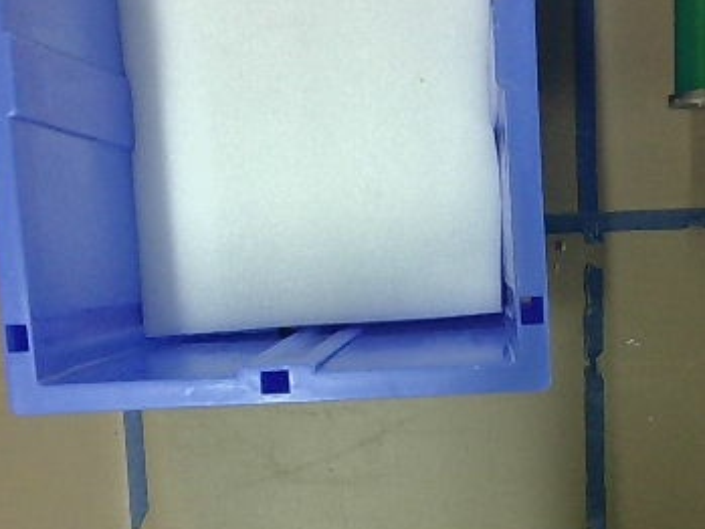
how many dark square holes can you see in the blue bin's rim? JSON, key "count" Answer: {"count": 3}
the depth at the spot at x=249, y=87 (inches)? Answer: 17.6
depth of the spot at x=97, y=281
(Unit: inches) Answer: 16.3
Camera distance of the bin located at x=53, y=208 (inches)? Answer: 15.1
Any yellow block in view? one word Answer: No
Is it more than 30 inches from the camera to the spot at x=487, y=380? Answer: no
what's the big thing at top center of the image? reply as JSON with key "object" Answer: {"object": "white foam-like slab"}
